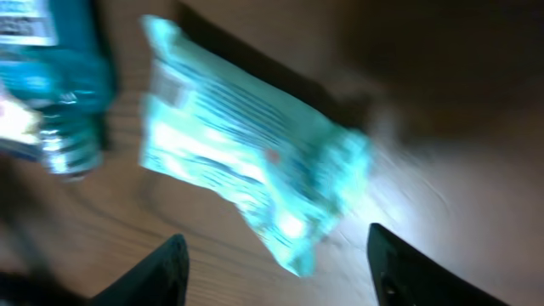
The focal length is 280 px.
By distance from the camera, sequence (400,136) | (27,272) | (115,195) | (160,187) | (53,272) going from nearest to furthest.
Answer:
(400,136) < (160,187) < (115,195) < (53,272) < (27,272)

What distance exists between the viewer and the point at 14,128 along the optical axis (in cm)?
19.8

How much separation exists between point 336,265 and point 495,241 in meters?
0.07

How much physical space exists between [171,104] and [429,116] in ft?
0.34

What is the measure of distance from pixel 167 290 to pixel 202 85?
0.234 ft

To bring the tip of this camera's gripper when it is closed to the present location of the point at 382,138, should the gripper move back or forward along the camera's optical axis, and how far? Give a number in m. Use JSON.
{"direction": "forward", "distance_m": 0.025}

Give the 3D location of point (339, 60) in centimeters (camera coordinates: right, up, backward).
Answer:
(2.9, 3.8, -11.6)

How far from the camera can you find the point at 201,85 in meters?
0.11

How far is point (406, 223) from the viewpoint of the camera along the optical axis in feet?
0.42

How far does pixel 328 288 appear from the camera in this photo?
16.3 cm

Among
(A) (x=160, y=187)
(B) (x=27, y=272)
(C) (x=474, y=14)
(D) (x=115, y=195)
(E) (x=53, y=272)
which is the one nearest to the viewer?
(C) (x=474, y=14)

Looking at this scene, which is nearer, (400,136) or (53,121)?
(400,136)

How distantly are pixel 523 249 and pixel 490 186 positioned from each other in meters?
0.03

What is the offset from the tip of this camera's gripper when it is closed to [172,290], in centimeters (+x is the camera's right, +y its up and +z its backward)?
(-3.0, -0.8, 1.1)

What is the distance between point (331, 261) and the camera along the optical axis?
0.509 ft

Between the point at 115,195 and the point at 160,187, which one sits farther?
the point at 115,195

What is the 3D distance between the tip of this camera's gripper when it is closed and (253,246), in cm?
8.6

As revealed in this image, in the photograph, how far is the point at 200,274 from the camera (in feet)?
0.69

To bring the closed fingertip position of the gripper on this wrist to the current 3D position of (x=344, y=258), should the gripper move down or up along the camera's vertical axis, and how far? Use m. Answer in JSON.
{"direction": "down", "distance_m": 0.024}

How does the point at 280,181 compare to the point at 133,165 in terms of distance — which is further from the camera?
the point at 133,165

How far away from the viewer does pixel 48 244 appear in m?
0.30

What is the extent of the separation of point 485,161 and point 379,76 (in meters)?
0.05

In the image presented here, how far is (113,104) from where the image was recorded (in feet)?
0.59

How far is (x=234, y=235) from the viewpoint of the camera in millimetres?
179

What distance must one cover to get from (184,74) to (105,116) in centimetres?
11.5

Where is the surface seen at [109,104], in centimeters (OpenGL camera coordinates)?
(-10.5, 3.1, -18.0)

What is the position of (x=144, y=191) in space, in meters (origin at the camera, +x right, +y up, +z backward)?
(-0.091, -0.029, -0.200)
